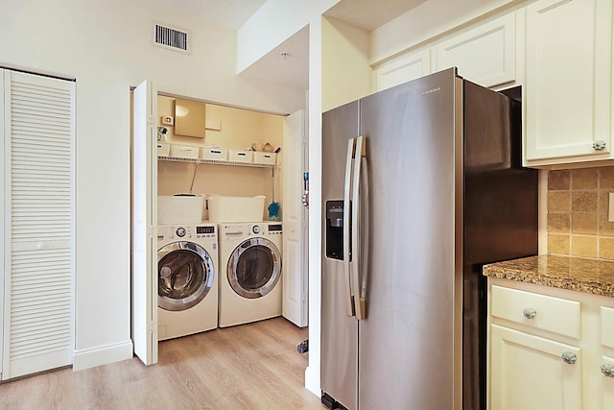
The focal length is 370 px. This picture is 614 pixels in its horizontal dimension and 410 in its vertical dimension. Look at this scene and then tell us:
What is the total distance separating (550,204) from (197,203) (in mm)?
2677

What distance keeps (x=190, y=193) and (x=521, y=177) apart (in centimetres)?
312

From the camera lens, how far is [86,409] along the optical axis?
2092 millimetres

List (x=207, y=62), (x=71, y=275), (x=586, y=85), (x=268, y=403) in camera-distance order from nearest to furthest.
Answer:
1. (x=586, y=85)
2. (x=268, y=403)
3. (x=71, y=275)
4. (x=207, y=62)

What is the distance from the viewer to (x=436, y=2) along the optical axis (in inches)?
81.4

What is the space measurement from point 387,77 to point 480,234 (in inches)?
50.3

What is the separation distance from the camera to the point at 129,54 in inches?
109

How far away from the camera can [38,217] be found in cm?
247

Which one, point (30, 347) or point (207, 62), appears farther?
point (207, 62)

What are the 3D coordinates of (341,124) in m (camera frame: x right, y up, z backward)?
(0.18, 0.44, -2.01)

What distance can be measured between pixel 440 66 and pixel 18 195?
2.73 metres

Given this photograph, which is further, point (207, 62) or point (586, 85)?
point (207, 62)

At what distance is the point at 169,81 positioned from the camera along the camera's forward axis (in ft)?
9.55

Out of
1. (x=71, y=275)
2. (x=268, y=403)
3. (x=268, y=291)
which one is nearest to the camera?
(x=268, y=403)

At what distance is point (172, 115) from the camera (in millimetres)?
3859

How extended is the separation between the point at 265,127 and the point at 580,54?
11.2ft

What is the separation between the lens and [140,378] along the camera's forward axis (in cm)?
245

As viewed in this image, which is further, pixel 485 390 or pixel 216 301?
pixel 216 301

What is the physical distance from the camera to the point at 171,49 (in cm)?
293

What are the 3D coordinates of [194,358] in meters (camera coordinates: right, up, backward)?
(-0.85, -1.16, -2.79)

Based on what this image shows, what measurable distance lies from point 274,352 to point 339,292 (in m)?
1.22

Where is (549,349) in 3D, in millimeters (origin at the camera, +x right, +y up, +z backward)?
(899, -538, -1373)

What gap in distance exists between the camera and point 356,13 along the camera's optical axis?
7.32 ft
